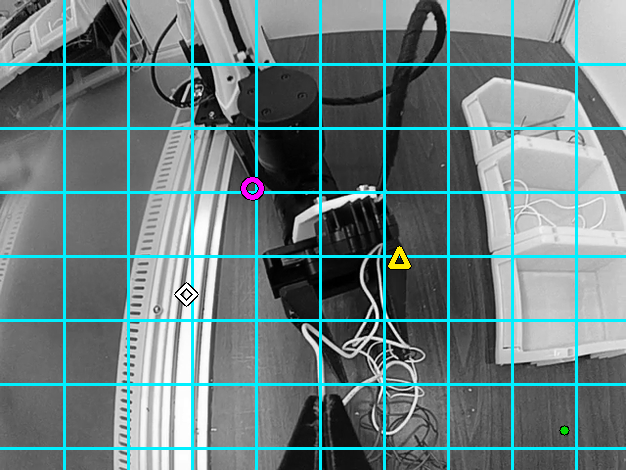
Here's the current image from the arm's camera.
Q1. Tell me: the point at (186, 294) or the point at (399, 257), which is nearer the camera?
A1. The point at (399, 257).

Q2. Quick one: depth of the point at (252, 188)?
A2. 43.1 centimetres.

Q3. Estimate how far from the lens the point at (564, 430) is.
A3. 25.1 centimetres.

